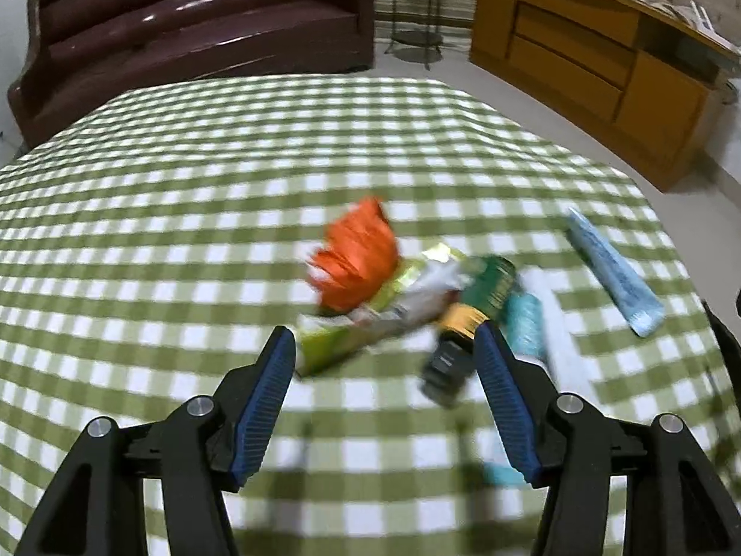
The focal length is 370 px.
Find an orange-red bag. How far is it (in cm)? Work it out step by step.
Pixel: (356, 258)
Endpoints: (316, 287), (391, 230)
Size in the image = √((391 - 316)² + (287 - 230)²) = 94 px
Physical size ≈ 4.5 cm
Depth = focal length · physical size / size in the image = 370 · 4.5 / 94 = 17.7 cm
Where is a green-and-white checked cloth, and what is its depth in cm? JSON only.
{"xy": [132, 261], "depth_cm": 20.3}
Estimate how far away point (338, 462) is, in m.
0.134
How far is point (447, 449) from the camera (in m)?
0.138
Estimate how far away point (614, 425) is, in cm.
6.8
